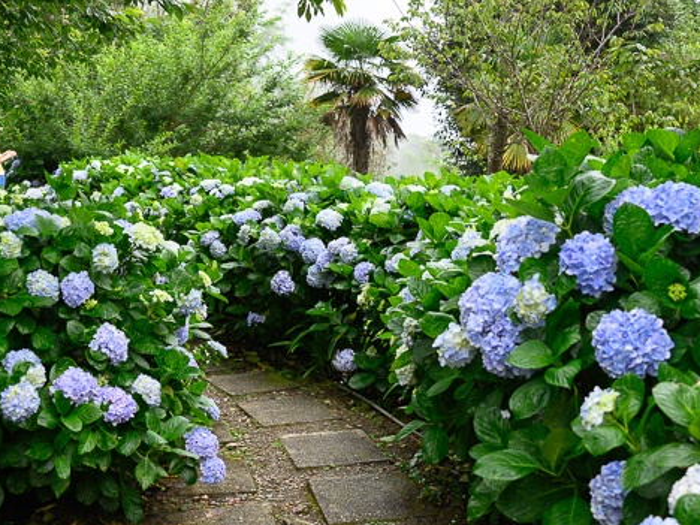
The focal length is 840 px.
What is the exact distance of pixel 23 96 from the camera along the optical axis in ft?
37.2

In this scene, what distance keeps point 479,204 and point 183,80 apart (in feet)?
35.6

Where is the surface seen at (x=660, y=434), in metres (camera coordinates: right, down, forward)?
(0.64, 0.35, 1.67)

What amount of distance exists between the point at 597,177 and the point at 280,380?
2.96 m

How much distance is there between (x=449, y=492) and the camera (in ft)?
10.1

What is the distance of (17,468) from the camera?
2819 millimetres

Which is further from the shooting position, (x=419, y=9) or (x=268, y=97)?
(x=268, y=97)

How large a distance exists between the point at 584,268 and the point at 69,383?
64.5 inches

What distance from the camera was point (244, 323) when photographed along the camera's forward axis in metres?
5.22

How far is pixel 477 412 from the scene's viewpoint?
2243 millimetres

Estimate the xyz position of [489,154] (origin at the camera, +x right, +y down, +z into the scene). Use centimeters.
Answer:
(270, -207, 1589)

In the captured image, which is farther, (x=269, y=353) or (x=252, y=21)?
(x=252, y=21)

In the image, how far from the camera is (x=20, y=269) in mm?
2846

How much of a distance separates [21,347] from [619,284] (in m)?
1.88

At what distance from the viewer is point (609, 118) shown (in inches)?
467

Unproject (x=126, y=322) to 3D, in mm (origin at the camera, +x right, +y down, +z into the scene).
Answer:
(-749, 202, 2992)

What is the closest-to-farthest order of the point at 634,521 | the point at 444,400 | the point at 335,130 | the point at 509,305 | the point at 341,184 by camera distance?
the point at 634,521, the point at 509,305, the point at 444,400, the point at 341,184, the point at 335,130

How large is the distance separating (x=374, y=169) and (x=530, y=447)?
17.7m

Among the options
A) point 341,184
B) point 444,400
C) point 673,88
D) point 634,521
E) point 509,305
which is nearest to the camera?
point 634,521

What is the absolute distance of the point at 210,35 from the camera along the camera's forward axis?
1478cm

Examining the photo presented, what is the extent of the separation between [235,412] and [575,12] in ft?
33.0

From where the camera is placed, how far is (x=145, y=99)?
13.6 metres

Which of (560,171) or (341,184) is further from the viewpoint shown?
(341,184)
